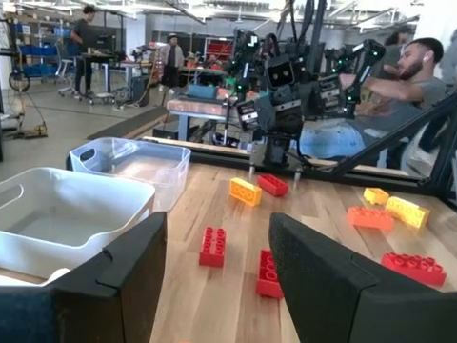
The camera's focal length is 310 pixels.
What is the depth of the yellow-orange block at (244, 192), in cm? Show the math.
True span ≈ 6.7 cm
Opposite edges: (229, 185), (260, 199)
Span in pixels = sqrt((260 - 229)^2 + (199 - 185)^2) = 34 px
Distance from the camera = focal length * true span / span in pixels = 310 * 6.7 / 34 = 61.1 cm
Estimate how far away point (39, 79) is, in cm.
481.1
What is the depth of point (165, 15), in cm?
436.6
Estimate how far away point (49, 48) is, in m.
4.517
